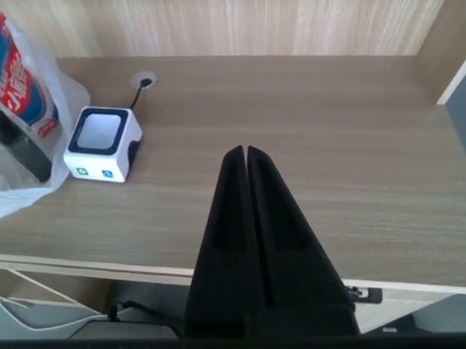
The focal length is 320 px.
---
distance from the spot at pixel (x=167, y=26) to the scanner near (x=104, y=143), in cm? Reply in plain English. I'd say 30.3 cm.
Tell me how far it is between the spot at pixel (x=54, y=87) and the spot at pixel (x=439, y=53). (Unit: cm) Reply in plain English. I get 69.5 cm.
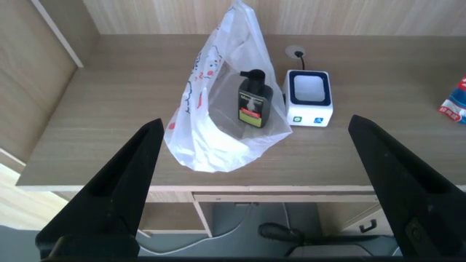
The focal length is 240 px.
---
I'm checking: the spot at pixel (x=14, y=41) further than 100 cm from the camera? No.
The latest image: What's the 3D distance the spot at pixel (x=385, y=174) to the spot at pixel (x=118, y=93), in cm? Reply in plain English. Best guess: 60.5 cm.
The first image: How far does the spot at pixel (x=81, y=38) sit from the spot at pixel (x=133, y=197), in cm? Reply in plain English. Around 41.7 cm.
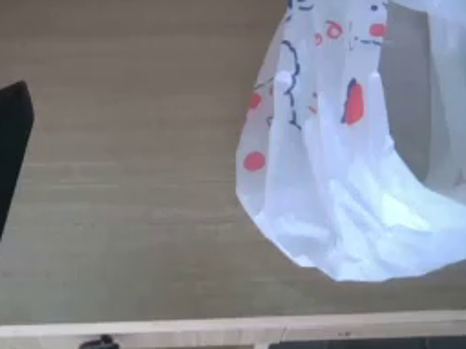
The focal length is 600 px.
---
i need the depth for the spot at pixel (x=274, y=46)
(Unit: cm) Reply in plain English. It's 50.2 cm away.
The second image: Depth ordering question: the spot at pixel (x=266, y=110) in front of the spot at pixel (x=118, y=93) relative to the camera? Yes.
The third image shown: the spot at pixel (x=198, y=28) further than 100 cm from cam No.
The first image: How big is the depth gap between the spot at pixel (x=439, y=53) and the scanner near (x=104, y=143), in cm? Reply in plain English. My estimate is 8.6 cm.
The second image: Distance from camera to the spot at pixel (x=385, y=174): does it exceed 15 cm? No.
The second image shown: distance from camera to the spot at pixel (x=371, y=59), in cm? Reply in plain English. Looks like 66.9 cm.
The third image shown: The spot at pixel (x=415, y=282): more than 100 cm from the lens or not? No.
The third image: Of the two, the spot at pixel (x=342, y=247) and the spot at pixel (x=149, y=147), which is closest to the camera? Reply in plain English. The spot at pixel (x=342, y=247) sits closer.
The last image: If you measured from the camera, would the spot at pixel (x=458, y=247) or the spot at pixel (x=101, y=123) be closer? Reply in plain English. It's the spot at pixel (x=458, y=247).
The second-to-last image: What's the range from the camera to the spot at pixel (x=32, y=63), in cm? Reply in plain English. Close to 52.0 cm.
